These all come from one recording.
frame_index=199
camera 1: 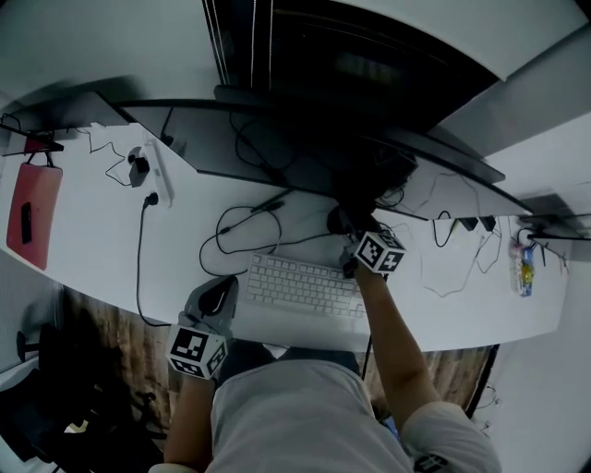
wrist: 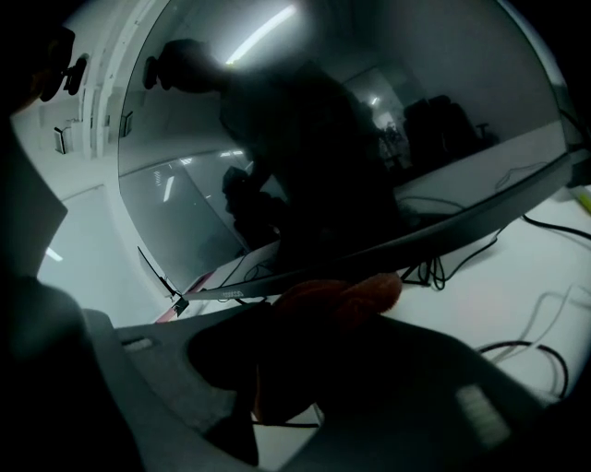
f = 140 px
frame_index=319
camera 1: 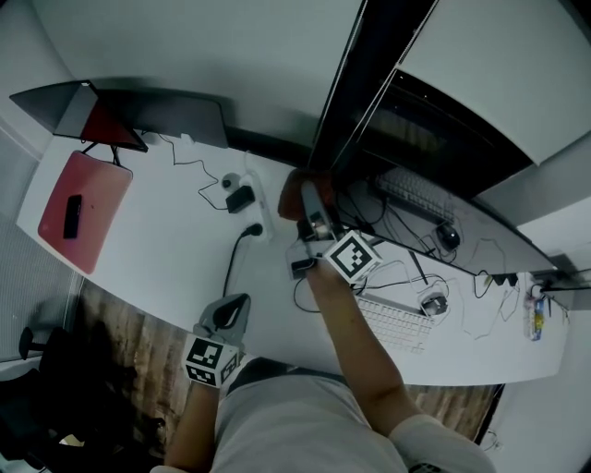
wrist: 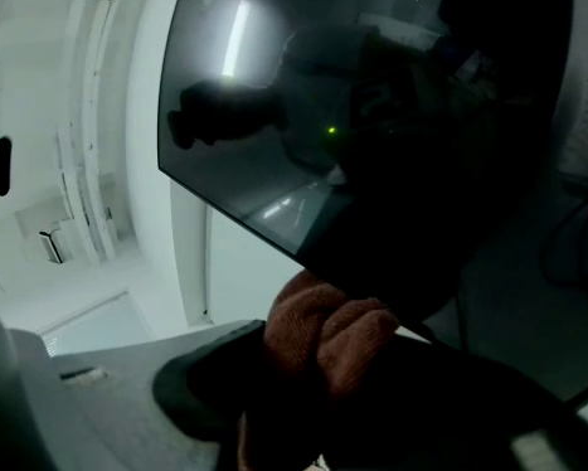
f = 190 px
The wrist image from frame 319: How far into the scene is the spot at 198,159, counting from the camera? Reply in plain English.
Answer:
The spot at 198,159 has a depth from the camera of 9.4 cm.
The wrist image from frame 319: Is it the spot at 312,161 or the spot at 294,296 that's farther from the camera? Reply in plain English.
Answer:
Given the spot at 312,161 and the spot at 294,296, the farther one from the lens is the spot at 294,296.
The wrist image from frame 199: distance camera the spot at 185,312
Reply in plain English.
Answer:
The spot at 185,312 sits 39.0 cm from the camera.
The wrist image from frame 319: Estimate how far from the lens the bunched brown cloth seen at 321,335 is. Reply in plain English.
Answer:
Relative to the camera, the bunched brown cloth seen at 321,335 sits at a depth of 7.8 cm.
